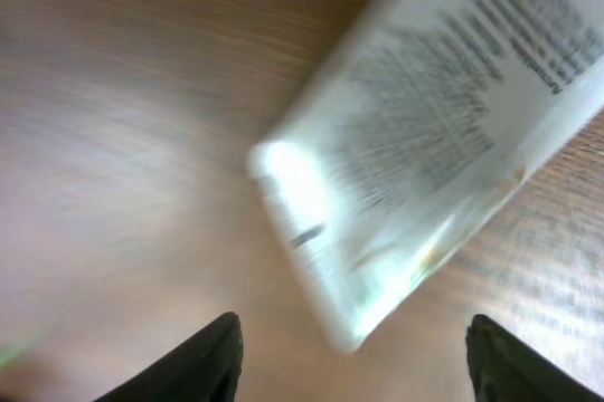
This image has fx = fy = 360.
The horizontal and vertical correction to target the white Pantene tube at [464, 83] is 3 centimetres right and 6 centimetres up.
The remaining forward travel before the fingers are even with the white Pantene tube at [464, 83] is 4 centimetres.
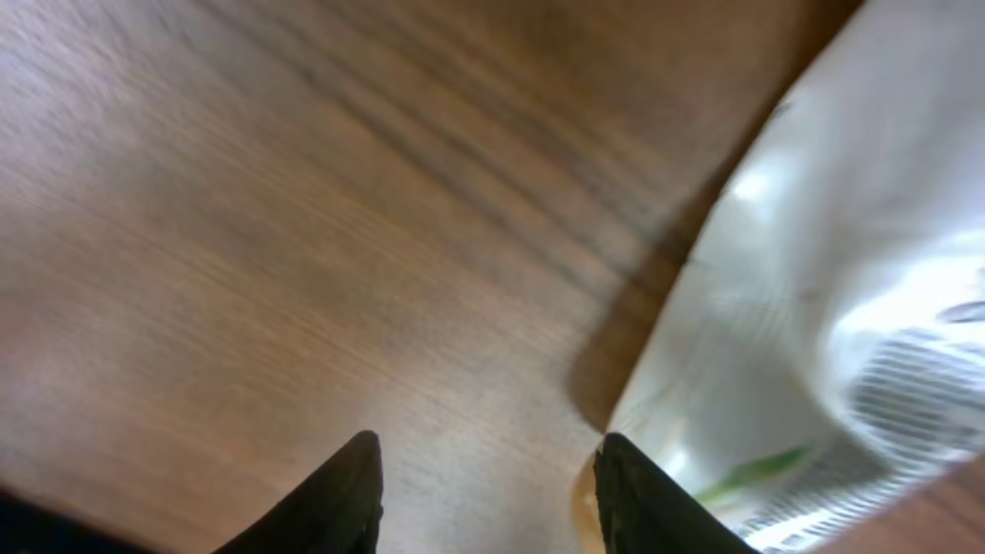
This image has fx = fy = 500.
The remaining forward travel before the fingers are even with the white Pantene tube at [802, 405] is 4 centimetres.
